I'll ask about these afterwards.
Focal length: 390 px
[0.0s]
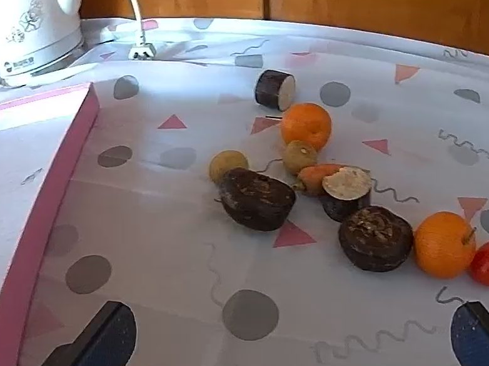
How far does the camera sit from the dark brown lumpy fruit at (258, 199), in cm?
Approx. 22.5 cm
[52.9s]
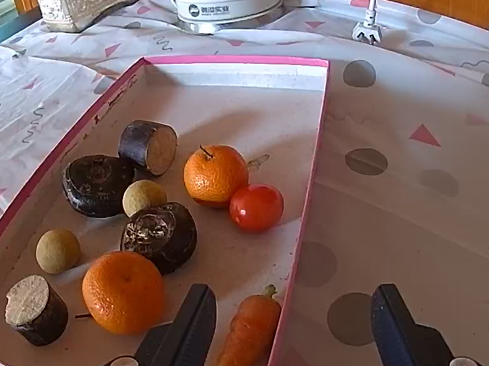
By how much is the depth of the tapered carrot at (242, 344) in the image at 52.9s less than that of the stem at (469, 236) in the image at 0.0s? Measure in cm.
4.2 cm
